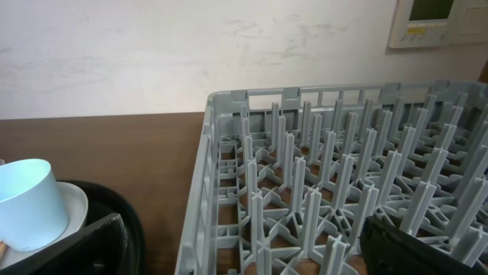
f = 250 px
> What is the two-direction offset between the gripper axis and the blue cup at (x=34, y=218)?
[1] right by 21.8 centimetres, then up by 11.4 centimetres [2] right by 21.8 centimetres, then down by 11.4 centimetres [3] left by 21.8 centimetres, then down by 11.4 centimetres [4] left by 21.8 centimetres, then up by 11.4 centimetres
[3]
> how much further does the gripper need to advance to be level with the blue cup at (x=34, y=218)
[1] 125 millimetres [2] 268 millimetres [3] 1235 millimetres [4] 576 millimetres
[1]
